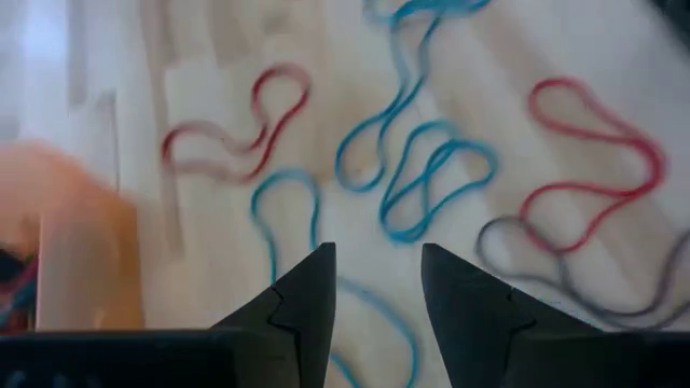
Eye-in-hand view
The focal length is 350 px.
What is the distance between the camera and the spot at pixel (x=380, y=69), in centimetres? 23.2 centimetres
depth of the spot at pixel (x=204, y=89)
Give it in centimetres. 25.7 centimetres
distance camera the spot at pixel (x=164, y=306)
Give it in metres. 0.209 metres
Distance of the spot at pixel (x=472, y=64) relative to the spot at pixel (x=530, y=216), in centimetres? 10.2 centimetres
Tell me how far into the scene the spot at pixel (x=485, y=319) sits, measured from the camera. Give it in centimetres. 6.7 centimetres
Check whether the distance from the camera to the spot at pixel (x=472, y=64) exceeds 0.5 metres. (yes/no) no
